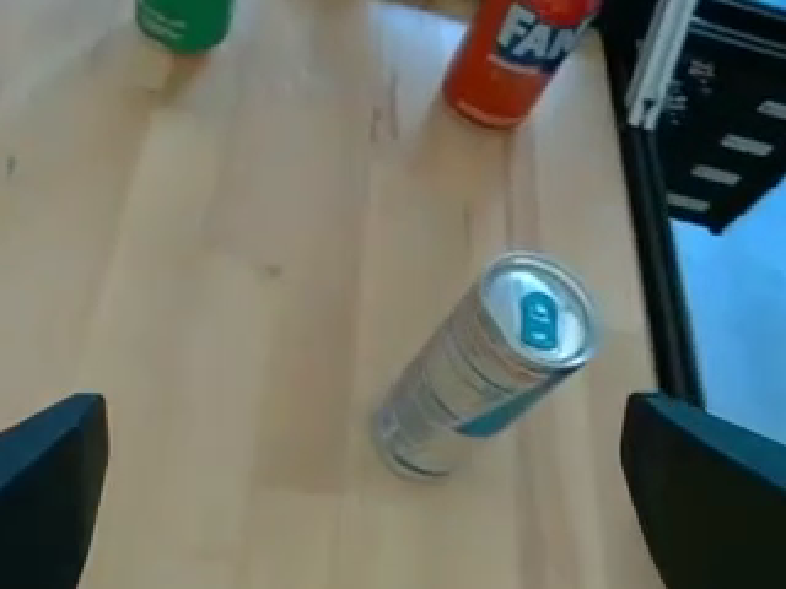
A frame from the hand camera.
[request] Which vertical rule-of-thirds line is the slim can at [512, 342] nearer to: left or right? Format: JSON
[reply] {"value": "right"}
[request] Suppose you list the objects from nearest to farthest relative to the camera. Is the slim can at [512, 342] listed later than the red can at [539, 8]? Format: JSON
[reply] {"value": "no"}
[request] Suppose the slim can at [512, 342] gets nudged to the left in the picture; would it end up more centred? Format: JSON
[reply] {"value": "yes"}
